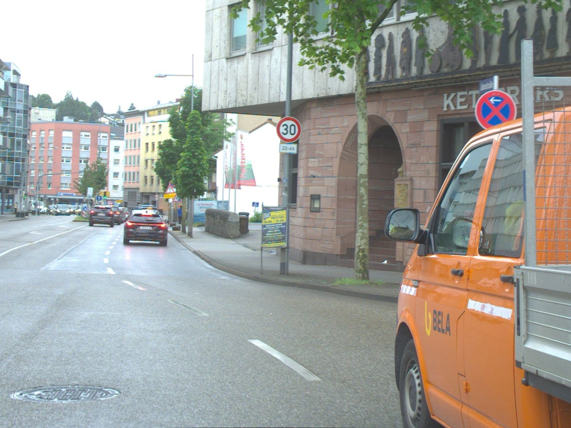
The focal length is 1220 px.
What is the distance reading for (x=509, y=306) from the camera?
17.9 feet

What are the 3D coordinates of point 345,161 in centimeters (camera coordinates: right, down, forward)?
(158, -139, 3224)

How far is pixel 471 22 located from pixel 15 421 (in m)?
15.5

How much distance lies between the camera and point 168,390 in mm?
9507

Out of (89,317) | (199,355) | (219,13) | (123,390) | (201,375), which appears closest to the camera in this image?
(123,390)

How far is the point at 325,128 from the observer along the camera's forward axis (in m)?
33.1

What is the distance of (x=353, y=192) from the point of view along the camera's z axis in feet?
105

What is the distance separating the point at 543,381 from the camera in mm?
4936

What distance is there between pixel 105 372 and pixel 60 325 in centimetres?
406

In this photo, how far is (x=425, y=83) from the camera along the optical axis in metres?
28.5

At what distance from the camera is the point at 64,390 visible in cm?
948

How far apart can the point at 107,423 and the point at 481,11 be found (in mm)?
17606

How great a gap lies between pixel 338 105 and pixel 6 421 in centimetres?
2500

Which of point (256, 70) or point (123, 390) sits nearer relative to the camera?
point (123, 390)

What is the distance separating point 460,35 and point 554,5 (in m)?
4.53

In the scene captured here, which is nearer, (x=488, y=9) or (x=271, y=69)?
(x=488, y=9)

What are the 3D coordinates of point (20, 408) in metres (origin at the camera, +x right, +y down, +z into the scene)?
(-1.90, 1.39, 8.75)

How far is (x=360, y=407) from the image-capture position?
8821 millimetres

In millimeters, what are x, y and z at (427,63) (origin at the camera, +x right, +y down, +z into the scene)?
(3287, -3483, 28471)

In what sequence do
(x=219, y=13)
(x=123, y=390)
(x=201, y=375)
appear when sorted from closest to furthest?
(x=123, y=390)
(x=201, y=375)
(x=219, y=13)

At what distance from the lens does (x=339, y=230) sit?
32370 mm

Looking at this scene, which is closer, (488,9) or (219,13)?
(488,9)

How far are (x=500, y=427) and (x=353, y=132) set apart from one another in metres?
26.5
